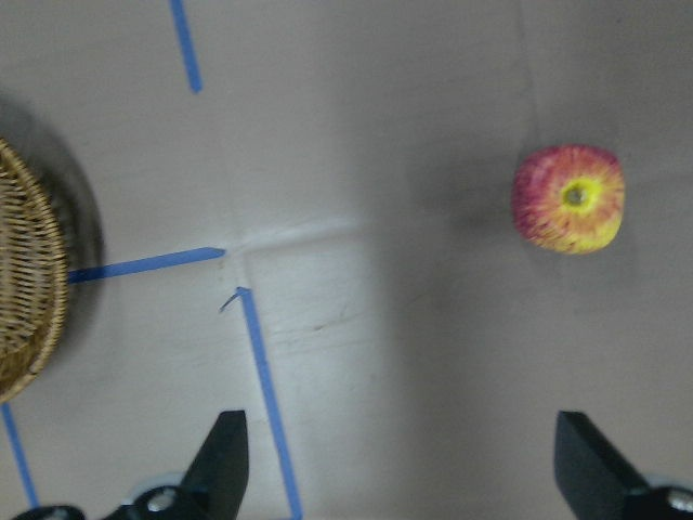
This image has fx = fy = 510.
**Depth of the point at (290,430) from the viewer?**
~18.5 inches.

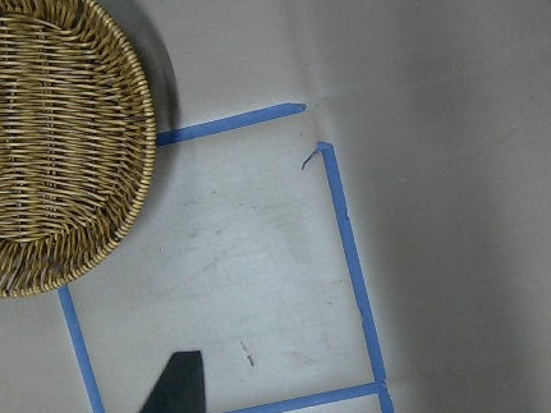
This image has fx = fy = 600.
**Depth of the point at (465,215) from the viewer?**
~17.7 inches.

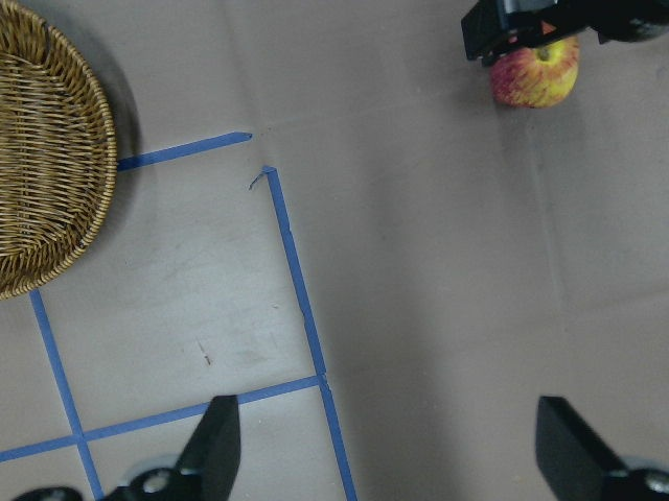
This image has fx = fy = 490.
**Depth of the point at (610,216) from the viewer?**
~18.0 inches.

